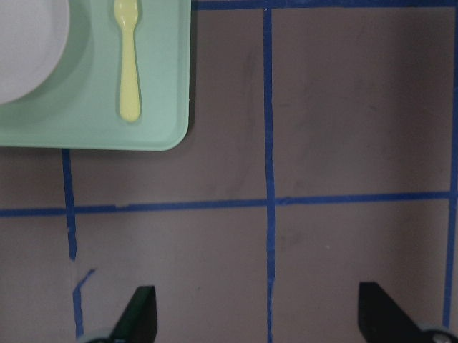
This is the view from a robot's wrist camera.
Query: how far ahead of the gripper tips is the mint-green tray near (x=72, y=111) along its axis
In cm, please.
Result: 22.7
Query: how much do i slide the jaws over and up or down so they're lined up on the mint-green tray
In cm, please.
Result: left: 19.3, up: 10.4
